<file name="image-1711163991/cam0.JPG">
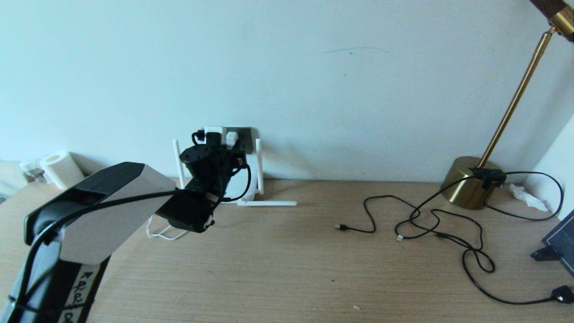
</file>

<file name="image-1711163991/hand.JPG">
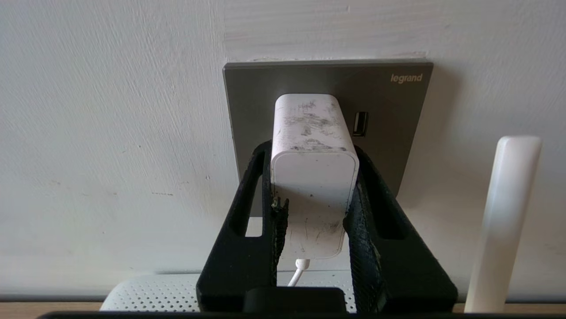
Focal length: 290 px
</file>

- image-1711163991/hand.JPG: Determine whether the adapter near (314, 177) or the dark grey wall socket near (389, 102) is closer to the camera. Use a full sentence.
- Of the adapter near (314, 177) and the dark grey wall socket near (389, 102), nearest the camera position is the adapter.
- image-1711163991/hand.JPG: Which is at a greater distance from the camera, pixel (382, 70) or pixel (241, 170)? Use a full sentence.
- Of pixel (382, 70) and pixel (241, 170), the one sitting further away is pixel (241, 170).
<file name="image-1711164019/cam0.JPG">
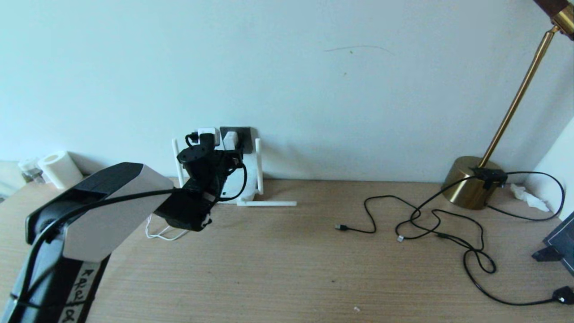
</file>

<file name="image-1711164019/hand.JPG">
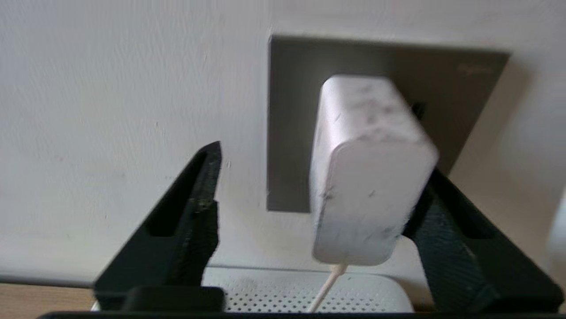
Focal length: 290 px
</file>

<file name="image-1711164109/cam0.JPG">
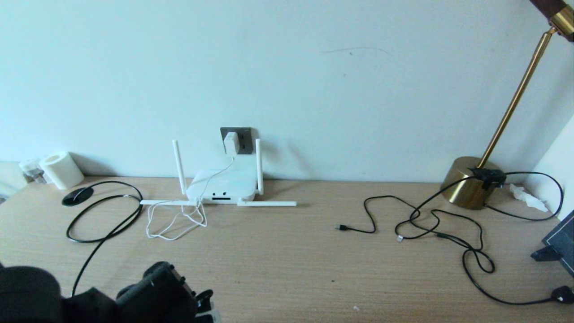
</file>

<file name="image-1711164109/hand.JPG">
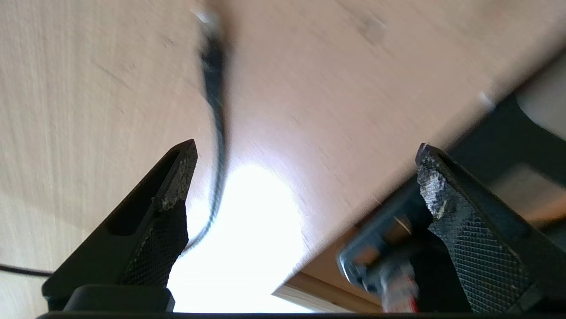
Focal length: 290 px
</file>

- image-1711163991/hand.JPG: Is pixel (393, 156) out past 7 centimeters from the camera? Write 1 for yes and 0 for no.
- 1
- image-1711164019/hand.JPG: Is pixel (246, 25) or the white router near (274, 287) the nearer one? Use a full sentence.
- Of pixel (246, 25) and the white router near (274, 287), the lower depth value goes to pixel (246, 25).
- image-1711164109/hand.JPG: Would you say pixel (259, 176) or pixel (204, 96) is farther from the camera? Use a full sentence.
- Of pixel (259, 176) and pixel (204, 96), the camera is farther from pixel (259, 176).
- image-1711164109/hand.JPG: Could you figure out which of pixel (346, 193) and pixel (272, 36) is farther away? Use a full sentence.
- Between pixel (346, 193) and pixel (272, 36), the object deeper in the scene is pixel (346, 193).
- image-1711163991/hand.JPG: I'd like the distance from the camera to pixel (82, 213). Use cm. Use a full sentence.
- Relative to the camera, pixel (82, 213) sits at a depth of 18.8 centimeters.
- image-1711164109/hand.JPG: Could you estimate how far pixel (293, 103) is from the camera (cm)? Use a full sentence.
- Pixel (293, 103) lies at roughly 16.0 centimeters from the camera.
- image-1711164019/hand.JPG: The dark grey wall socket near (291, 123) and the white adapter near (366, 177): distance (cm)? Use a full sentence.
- The distance from the dark grey wall socket near (291, 123) to the white adapter near (366, 177) is 5.1 centimeters.
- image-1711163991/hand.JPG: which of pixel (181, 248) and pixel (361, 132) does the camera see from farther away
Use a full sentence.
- Of the pair pixel (181, 248) and pixel (361, 132), the one farther out is pixel (181, 248).
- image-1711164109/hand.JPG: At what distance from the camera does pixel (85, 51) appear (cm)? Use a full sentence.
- In camera coordinates, pixel (85, 51) has a depth of 16.1 centimeters.
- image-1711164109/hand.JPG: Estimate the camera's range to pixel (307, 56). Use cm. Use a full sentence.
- The depth of pixel (307, 56) is 14.3 centimeters.
